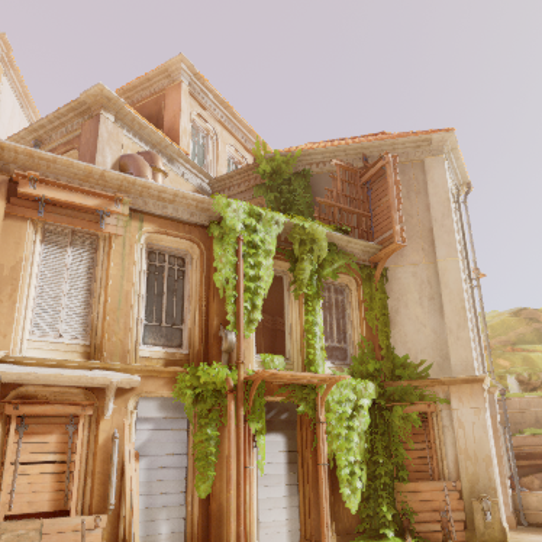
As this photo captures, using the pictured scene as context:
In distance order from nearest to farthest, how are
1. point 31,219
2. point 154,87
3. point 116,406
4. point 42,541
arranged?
point 42,541, point 116,406, point 31,219, point 154,87

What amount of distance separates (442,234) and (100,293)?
1047cm

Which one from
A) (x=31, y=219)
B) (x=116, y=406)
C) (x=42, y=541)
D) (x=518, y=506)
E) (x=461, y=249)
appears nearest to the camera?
(x=42, y=541)

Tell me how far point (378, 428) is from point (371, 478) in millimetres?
1431

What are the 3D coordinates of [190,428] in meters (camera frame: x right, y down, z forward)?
(-1.86, 3.72, 10.69)

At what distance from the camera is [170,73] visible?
18927mm

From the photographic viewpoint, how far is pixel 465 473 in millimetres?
11919

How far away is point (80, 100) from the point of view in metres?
14.9

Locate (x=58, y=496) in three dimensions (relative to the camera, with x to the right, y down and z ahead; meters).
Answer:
(-4.16, 4.48, 9.05)

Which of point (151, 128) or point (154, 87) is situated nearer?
point (151, 128)

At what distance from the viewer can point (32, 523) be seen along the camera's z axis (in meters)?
7.89

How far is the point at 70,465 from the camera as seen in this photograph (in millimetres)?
9344

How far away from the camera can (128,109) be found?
15269mm

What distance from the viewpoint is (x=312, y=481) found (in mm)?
11385

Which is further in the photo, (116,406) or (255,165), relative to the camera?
(255,165)

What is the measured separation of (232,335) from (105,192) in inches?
178

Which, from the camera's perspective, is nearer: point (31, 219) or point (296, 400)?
point (31, 219)

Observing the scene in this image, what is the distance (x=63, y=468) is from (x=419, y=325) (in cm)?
1037

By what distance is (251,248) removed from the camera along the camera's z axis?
41.5 ft

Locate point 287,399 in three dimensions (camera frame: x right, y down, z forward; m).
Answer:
(0.47, 3.42, 11.93)

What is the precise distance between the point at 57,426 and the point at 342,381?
706 cm

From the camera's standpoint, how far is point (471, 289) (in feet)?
54.6

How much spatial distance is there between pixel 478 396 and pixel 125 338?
9747mm
